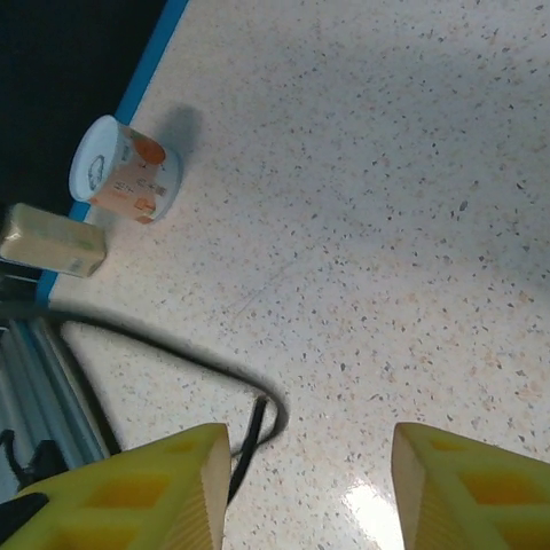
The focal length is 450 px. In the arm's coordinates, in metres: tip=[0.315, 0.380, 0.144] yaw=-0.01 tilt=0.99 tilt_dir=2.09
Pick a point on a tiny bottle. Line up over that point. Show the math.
Tiny bottle: pixel (50, 241)
Spot straight below the gripper: (495, 441)
Offset right in the image ≈ -0.348 m
Offset up in the image ≈ 0.173 m
Image right, in the arm's axes = (cos(yaw), sin(yaw)) = (cos(-0.01), sin(-0.01)) = (1.000, -0.010)
Image up, in the arm's axes = (-sin(yaw), cos(yaw)) = (0.010, 1.000)
Move = offset right * image right + offset up * image up = -0.348 * (1.000, -0.010) + 0.173 * (0.010, 1.000) = (-0.346, 0.176) m
Goal = tip + move = (0.315, 0.380) + (-0.346, 0.176) = (-0.031, 0.556) m
Length of the move = sqrt((-0.346)^2 + 0.176^2) = 0.388 m
Lined up before the move (within 0.02 m)? 0.388 >= 0.02, so no
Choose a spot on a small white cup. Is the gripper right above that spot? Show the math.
Small white cup: pixel (119, 170)
Spot straight below the gripper: (495, 441)
Offset right in the image ≈ -0.239 m
Offset up in the image ≈ 0.202 m
Image right, in the arm's axes = (cos(yaw), sin(yaw)) = (cos(-0.01), sin(-0.01)) = (1.000, -0.010)
Image up, in the arm's axes = (-sin(yaw), cos(yaw)) = (0.010, 1.000)
Move = offset right * image right + offset up * image up = -0.239 * (1.000, -0.010) + 0.202 * (0.010, 1.000) = (-0.237, 0.204) m
Goal = tip + move = (0.315, 0.380) + (-0.237, 0.204) = (0.078, 0.584) m
Length of the move = sqrt((-0.237)^2 + 0.204^2) = 0.313 m
Lined up (within 0.02 m)? 0.313 >= 0.02, so no
